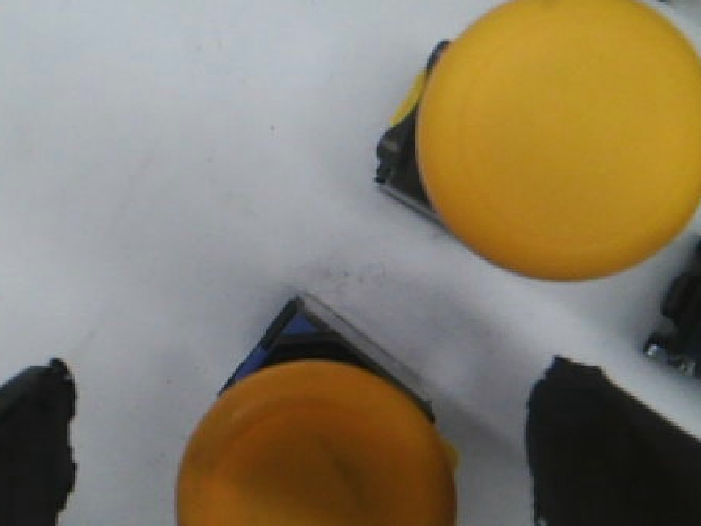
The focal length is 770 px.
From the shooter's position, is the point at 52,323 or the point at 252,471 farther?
the point at 52,323

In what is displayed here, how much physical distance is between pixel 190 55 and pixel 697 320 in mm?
121

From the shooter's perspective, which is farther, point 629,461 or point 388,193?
point 388,193

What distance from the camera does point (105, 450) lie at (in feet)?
0.583

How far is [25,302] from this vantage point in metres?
0.175

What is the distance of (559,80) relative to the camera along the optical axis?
3.89 inches

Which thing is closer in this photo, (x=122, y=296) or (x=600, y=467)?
(x=600, y=467)

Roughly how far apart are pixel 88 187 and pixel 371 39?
7.3 cm

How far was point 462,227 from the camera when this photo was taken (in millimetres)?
102

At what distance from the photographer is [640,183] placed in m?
0.100

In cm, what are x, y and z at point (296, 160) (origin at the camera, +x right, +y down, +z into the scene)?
(-1.2, -2.3, 17.4)

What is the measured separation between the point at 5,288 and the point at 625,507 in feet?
0.461

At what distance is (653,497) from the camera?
0.290ft

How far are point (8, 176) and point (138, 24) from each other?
0.046m

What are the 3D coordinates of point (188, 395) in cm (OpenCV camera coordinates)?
(-3.8, 3.1, 17.7)

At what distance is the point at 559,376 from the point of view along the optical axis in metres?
0.115

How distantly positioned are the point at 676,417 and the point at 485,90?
11.3cm

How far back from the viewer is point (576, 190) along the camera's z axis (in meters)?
0.100

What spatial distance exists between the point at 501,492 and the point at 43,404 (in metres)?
0.111

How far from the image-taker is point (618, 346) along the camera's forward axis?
0.582 feet

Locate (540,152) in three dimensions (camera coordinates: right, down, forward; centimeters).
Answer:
(2.4, -1.4, 9.9)
